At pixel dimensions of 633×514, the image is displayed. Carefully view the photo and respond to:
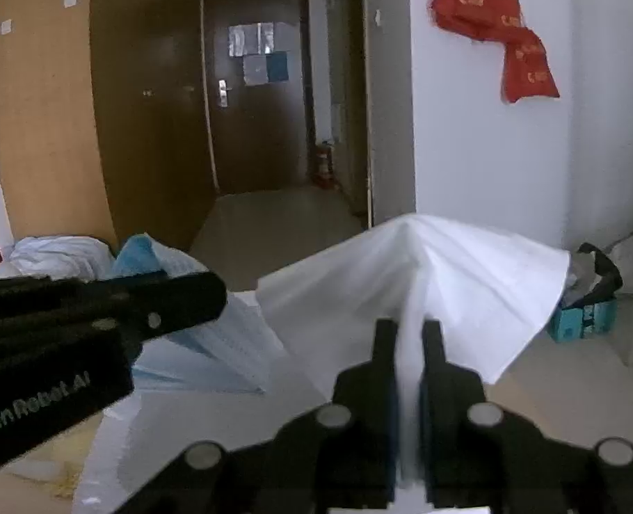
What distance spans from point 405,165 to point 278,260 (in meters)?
1.16

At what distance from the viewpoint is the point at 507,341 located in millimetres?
118

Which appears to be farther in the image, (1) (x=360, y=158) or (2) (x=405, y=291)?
(1) (x=360, y=158)

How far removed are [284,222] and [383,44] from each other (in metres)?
1.76

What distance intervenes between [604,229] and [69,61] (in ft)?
8.44

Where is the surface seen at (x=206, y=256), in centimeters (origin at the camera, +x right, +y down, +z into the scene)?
(-73.8, 0.4, 278.3)

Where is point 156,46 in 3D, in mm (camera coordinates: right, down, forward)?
(-1037, -1221, 2244)

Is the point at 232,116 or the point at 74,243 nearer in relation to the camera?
the point at 74,243

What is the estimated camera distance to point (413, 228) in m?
0.14

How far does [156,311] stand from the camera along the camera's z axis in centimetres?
13.2

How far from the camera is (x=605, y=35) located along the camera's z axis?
1374 millimetres

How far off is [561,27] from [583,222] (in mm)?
931

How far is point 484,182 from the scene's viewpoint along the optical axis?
1617 mm

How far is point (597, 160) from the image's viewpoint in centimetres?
161.2

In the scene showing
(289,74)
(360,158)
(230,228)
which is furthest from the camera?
(289,74)

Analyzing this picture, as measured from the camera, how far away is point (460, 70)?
1.44 metres

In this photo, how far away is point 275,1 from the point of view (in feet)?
11.42
